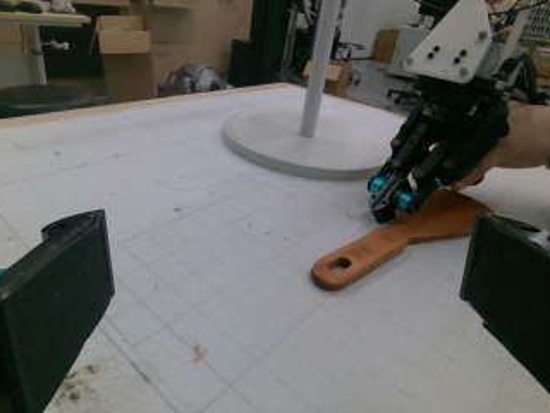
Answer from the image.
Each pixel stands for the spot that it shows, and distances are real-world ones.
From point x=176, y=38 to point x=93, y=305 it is 119 in.
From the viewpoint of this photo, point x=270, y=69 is 122 in away.
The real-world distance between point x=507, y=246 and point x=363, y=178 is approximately 13 in.
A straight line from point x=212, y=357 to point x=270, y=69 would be 124 in long.
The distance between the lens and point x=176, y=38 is 108 in.
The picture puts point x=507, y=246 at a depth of 3 in.
